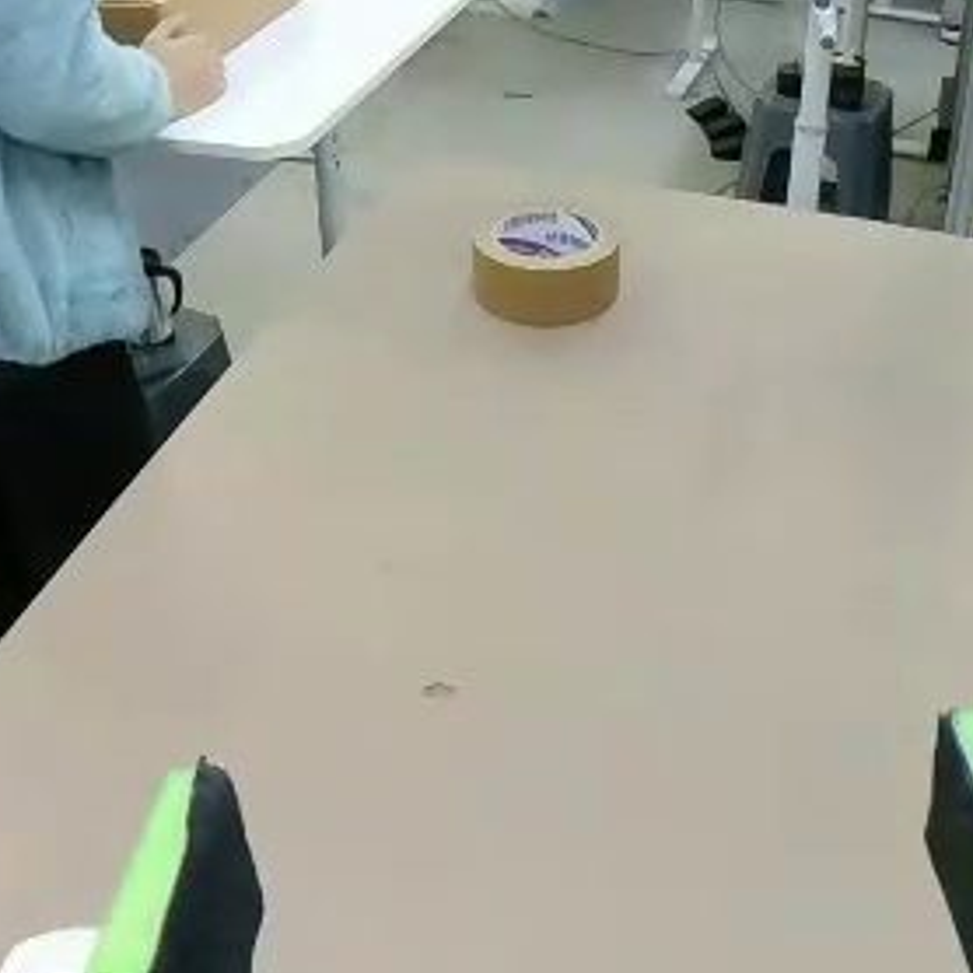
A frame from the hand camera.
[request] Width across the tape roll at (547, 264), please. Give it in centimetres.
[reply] 10.5 centimetres
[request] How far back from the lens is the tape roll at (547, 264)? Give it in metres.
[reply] 0.915 metres
